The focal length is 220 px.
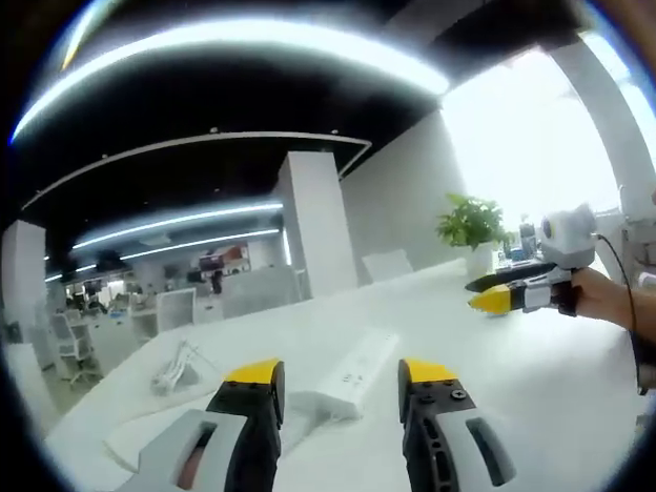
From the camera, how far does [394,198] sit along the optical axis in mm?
2937

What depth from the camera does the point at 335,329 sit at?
47.7 cm

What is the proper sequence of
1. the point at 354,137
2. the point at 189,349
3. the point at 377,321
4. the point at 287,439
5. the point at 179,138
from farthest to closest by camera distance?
the point at 354,137 → the point at 179,138 → the point at 377,321 → the point at 189,349 → the point at 287,439

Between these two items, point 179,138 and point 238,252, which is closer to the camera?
point 179,138

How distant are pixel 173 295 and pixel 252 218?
125.22 inches

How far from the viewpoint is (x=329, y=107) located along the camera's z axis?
91.81 inches

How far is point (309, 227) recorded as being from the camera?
2.851 metres

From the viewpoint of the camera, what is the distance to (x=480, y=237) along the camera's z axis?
730 millimetres

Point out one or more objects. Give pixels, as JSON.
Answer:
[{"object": "coiled white charger cable", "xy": [178, 371]}]

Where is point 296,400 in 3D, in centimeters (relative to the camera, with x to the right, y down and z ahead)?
(-3.8, 17.7, 21.2)

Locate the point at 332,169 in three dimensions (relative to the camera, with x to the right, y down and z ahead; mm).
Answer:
(63, -1111, 3119)

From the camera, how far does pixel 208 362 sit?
0.351m

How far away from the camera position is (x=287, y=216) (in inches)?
123.15

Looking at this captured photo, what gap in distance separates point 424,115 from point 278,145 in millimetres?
1997

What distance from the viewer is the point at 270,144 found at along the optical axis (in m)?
2.796

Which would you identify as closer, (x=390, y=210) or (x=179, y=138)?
(x=179, y=138)

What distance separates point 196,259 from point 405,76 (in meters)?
4.425

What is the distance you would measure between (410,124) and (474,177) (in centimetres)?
114.1
